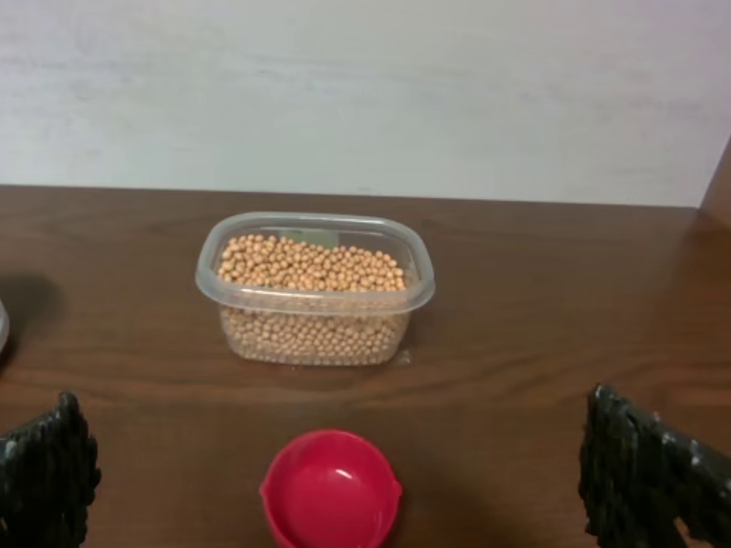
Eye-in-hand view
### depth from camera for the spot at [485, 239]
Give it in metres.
Somewhere near 0.548 m.

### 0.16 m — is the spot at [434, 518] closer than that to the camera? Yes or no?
No.

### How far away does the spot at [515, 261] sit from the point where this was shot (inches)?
That's 20.1 in.

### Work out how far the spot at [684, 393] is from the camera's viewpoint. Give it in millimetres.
It's 367 mm away.

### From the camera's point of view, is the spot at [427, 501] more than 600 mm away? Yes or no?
No.

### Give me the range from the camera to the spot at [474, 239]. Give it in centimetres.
Close to 54.6 cm.

